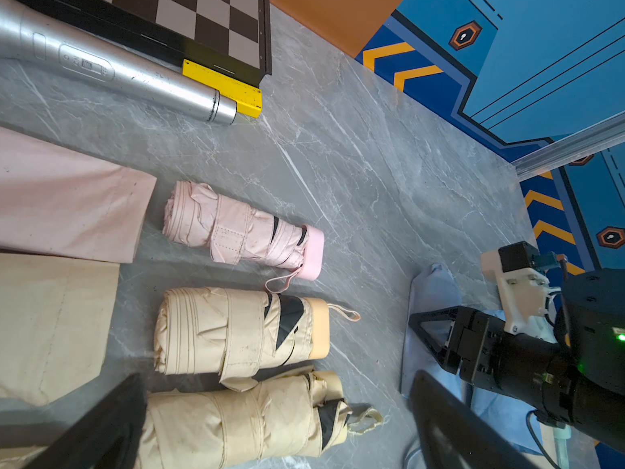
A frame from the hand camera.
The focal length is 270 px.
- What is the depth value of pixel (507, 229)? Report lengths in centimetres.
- about 64.4 centimetres
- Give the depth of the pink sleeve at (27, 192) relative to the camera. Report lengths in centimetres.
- about 16.5 centimetres
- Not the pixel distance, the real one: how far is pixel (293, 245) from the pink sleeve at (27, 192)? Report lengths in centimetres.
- about 20.6 centimetres
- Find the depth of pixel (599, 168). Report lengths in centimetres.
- about 70.9 centimetres
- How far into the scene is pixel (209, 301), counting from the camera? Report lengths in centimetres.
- about 19.5 centimetres
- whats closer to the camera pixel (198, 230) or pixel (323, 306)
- pixel (198, 230)
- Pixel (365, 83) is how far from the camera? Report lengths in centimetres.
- about 48.9 centimetres
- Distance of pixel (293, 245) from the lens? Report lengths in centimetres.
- about 26.5 centimetres
